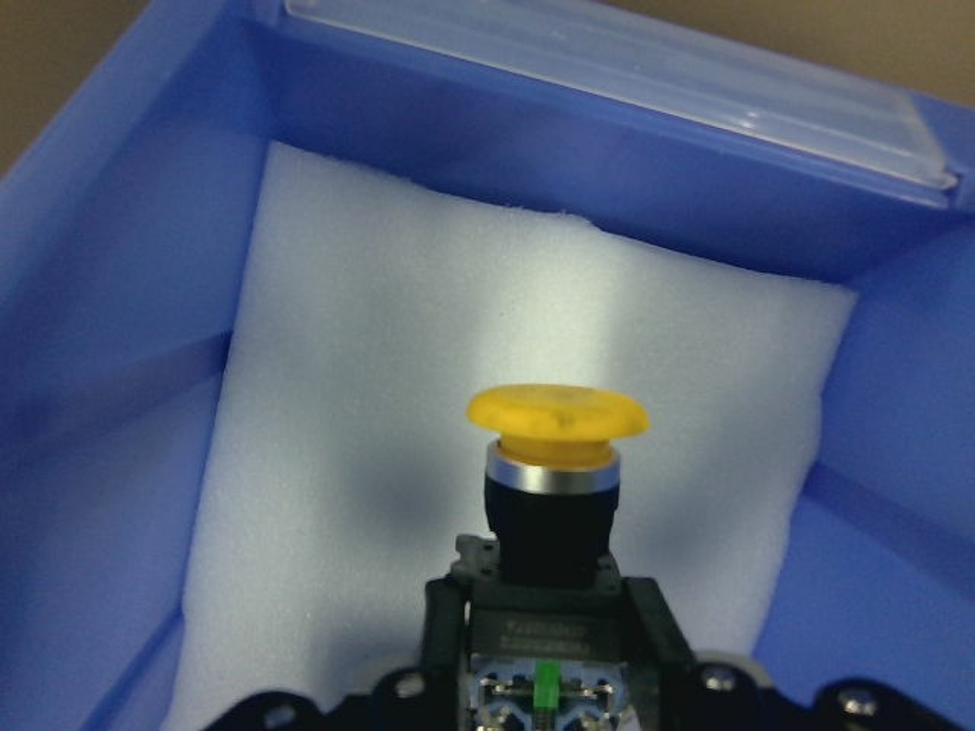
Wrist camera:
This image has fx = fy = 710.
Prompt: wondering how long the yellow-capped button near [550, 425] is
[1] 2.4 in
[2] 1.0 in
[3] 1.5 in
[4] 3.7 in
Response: 3

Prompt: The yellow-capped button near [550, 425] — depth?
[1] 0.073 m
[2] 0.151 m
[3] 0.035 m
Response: 2

